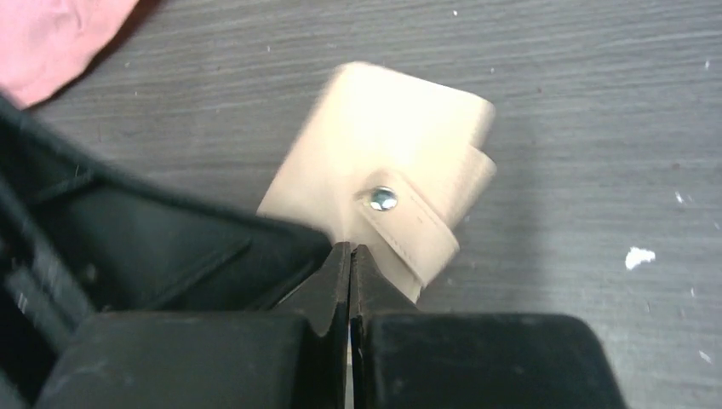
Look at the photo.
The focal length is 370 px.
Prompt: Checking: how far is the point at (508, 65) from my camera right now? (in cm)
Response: Around 16.4 cm

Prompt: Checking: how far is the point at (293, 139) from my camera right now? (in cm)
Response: Around 18.1 cm

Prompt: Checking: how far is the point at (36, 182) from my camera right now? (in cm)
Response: Around 9.0 cm

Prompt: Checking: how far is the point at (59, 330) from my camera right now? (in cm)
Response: Around 8.4 cm

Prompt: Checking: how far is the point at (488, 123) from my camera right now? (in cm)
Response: Around 16.0 cm

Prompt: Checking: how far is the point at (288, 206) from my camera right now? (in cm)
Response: Around 16.1 cm

